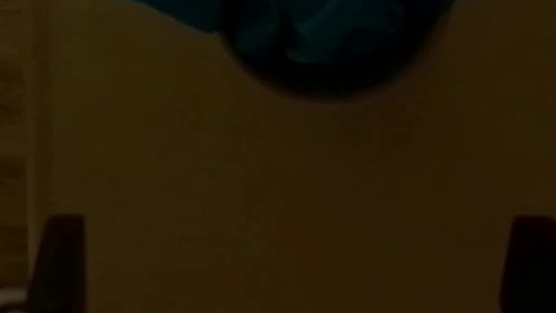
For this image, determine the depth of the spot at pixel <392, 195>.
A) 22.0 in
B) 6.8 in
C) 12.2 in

A)

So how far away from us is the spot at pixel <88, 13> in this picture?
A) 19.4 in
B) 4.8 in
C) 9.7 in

A)

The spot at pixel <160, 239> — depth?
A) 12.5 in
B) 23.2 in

B)

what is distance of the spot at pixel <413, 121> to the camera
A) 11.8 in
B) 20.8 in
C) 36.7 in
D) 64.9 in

B)

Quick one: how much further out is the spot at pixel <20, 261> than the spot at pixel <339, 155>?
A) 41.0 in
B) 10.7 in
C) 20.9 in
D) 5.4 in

A)

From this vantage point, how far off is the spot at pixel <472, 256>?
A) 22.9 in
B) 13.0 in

A)

